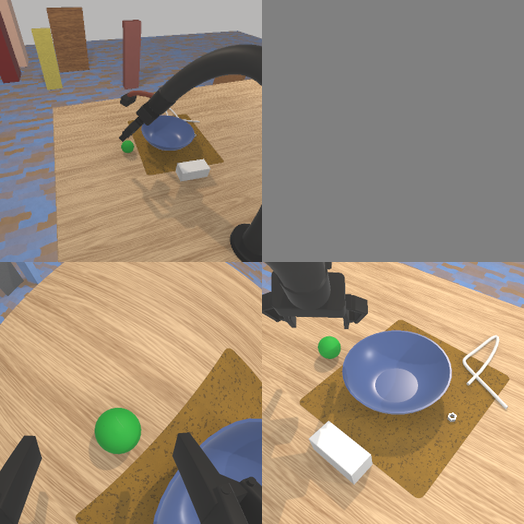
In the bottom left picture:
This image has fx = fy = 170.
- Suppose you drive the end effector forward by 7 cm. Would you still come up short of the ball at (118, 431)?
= nope
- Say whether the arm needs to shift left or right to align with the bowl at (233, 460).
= right
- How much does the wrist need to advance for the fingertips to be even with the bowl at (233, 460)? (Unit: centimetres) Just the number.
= 3.6
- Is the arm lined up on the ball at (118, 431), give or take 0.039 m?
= yep
